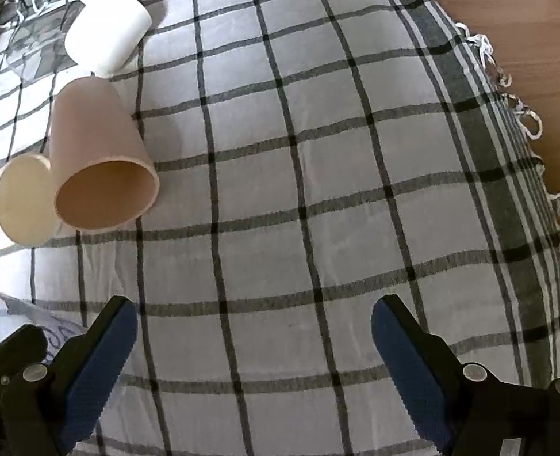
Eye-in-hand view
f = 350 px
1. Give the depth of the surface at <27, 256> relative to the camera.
255 mm
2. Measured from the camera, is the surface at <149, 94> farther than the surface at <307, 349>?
yes
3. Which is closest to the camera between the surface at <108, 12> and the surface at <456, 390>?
the surface at <456, 390>
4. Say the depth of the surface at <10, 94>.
321 mm
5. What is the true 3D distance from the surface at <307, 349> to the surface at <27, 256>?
248 mm
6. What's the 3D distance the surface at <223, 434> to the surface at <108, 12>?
342 mm
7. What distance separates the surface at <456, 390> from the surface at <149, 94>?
297 mm
